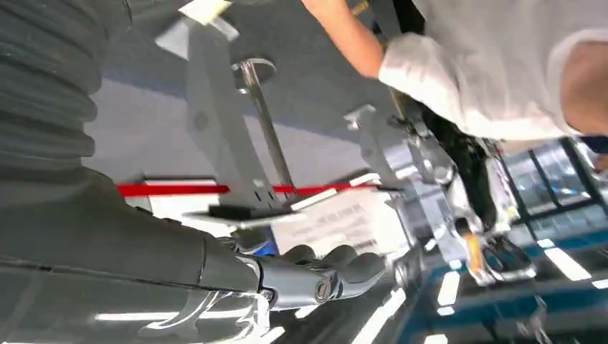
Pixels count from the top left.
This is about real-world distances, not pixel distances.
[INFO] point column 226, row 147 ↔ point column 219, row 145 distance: 0.04 m
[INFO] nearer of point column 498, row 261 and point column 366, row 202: Point column 498, row 261
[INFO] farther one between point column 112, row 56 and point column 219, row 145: Point column 112, row 56
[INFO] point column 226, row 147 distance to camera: 1.32 m
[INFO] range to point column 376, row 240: 7.37 m
